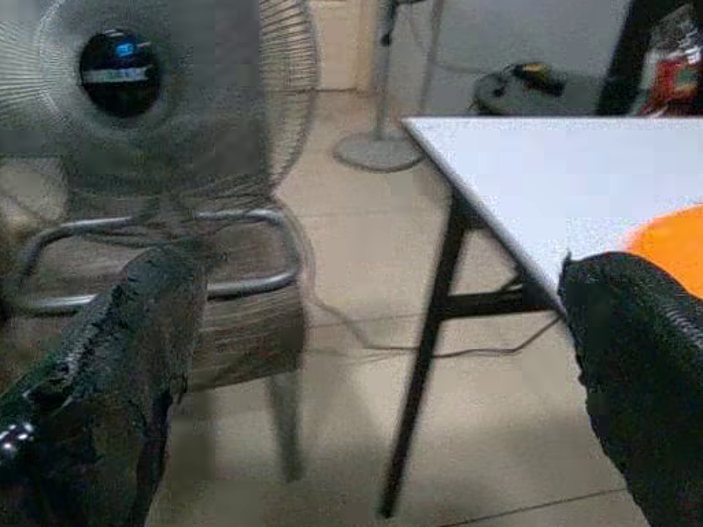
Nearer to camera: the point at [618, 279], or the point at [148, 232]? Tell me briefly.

The point at [618, 279] is nearer.

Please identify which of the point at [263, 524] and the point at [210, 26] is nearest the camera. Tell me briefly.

Looks like the point at [210, 26].

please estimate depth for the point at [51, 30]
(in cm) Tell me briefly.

58.3 cm, roughly.

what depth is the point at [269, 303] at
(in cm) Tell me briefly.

Estimated at 75.5 cm.

